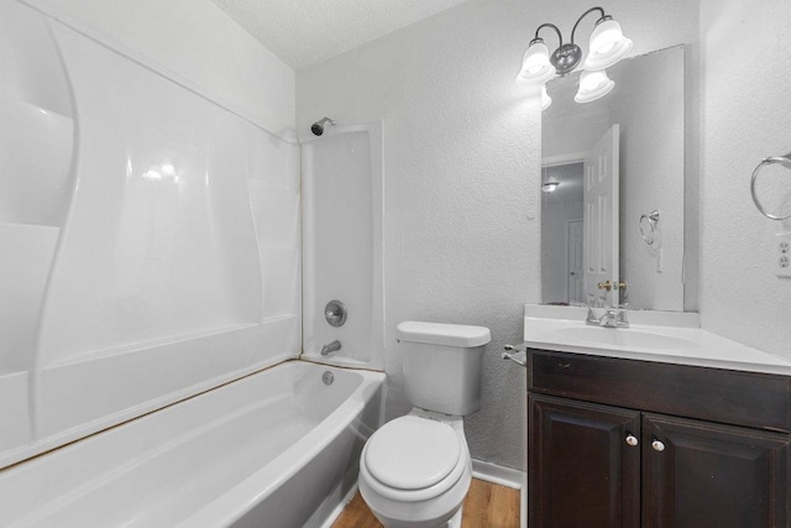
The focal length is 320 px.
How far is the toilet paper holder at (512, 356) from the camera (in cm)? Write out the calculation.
Endpoints: (500, 355), (526, 355)
Real span ≈ 10.4 cm
Apparent span = 526 − 500 = 26 px
Depth = focal length × real span ÷ apparent span = 320 × 10.4 ÷ 26 = 128.0 cm
